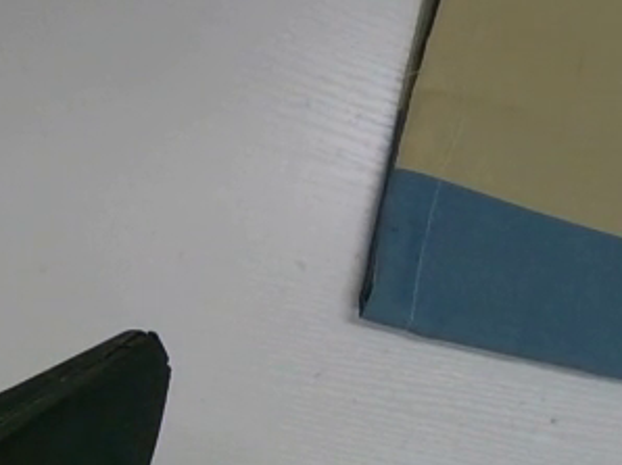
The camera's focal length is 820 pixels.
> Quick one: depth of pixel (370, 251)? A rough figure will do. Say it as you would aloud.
thirty-five centimetres
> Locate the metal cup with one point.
metal cup not found
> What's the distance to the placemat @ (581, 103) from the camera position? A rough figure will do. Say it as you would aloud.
thirty-six centimetres
